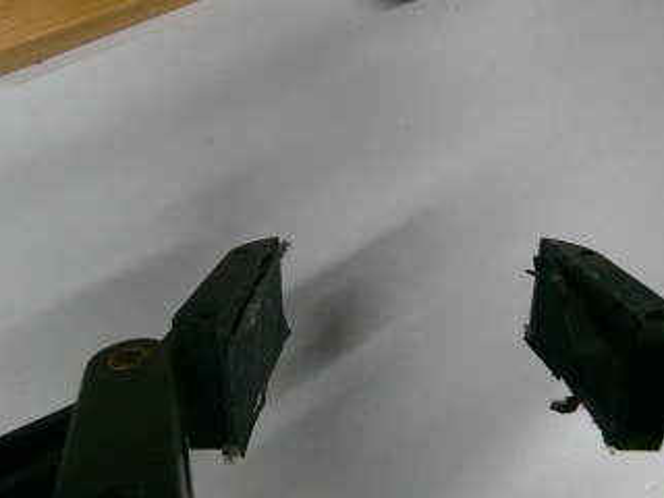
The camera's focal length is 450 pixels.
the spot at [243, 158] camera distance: 14.7 cm.
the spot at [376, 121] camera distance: 15.6 cm.
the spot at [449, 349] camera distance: 14.8 cm.
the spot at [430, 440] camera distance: 14.3 cm.
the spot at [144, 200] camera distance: 14.2 cm.
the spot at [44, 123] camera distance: 14.0 cm.
